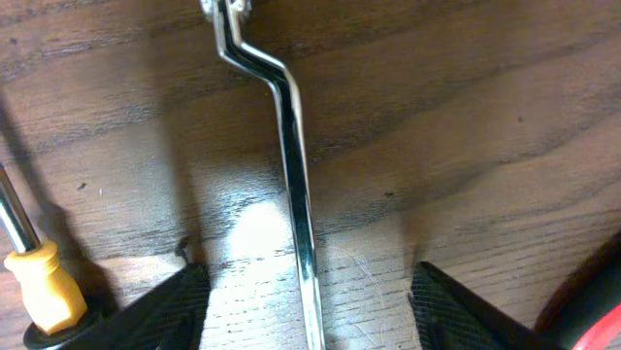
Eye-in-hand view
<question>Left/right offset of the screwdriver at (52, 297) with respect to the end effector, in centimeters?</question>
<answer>Roughly 6.8 centimeters left.</answer>
